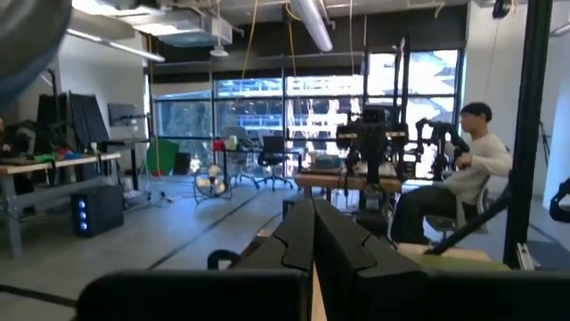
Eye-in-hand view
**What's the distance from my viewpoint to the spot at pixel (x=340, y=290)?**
Its depth is about 6.9 cm.

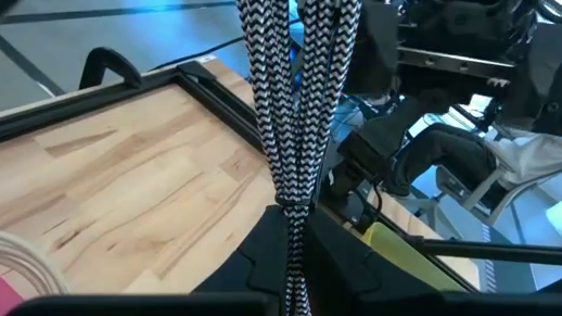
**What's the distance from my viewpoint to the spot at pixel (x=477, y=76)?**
Its depth is about 23.3 cm.

